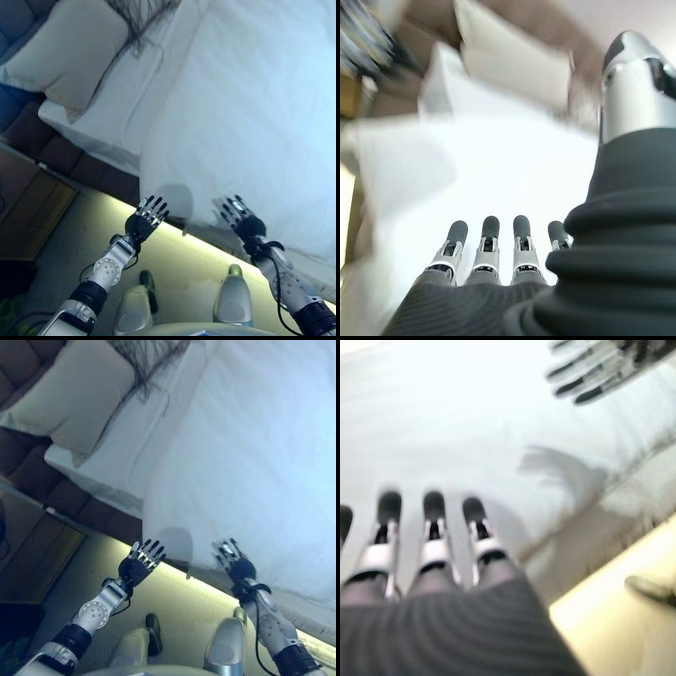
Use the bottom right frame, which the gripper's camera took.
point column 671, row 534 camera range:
37.7 centimetres.
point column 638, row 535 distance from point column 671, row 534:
5.9 centimetres.
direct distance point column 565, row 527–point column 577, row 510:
3.7 centimetres.
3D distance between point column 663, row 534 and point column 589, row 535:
12.8 centimetres.
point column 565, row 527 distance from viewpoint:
36.5 centimetres.
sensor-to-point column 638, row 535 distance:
36.8 centimetres.
